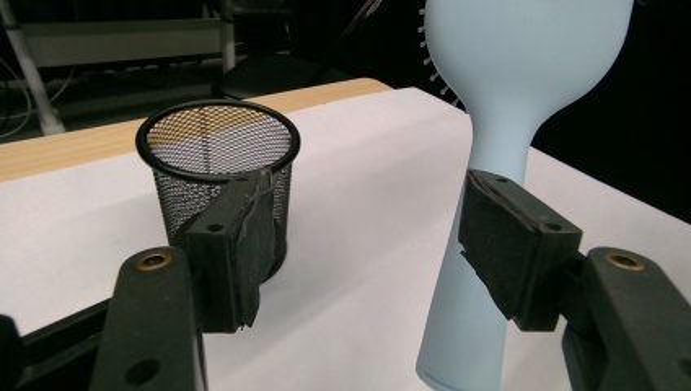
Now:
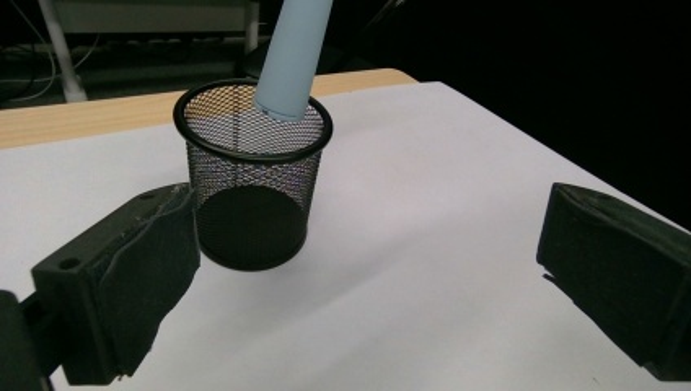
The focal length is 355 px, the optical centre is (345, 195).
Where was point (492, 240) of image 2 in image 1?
hidden
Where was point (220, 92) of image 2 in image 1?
[185, 114]
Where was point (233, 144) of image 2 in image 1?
[205, 165]
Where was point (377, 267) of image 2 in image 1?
[360, 278]
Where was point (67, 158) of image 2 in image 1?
[36, 194]
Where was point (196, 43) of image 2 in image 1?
[174, 67]
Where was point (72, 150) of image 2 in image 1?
[41, 185]
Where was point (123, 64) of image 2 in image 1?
[100, 94]
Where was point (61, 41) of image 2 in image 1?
[35, 76]
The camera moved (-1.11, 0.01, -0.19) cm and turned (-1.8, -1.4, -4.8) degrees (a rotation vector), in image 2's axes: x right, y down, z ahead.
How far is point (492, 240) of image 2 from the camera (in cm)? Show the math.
Same point in image 1: hidden, so can't triangulate
Depth by eye ~ 31.6 cm
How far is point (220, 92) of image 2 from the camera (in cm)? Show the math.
Same point in image 1: (185, 114)
Lens distortion: small
Corrected for the turn = (185, 114) rotated by (1.8, 1.4, 4.8) degrees = (202, 90)
Parallax in x = 202 - 220 = -18 px
Pixels from centre = 202 - 345 = -143 px
Depth = (focal length * move right - pixels from centre * move ahead) / parallax = (355 * (-1.11) - (-143) * (-0.19)) / (-18) = (-394.05 - 27.17) / (-18) = -421.22 / (-18) = 23.4 cm
